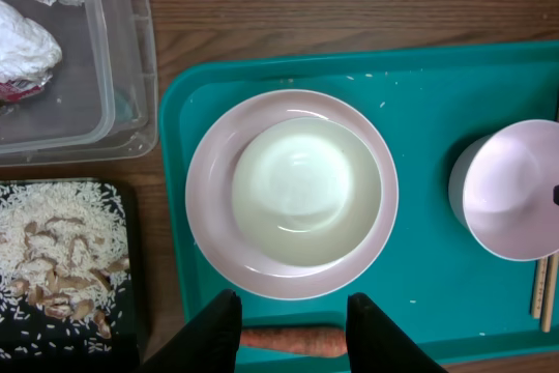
To approach the white tissue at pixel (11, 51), should a gripper at the image's centre head left or right in the picture?
Answer: Left
Drawing a vertical line through the carrot, how many of the white tissue and the carrot lie strictly to its right in the picture: none or one?
Answer: None
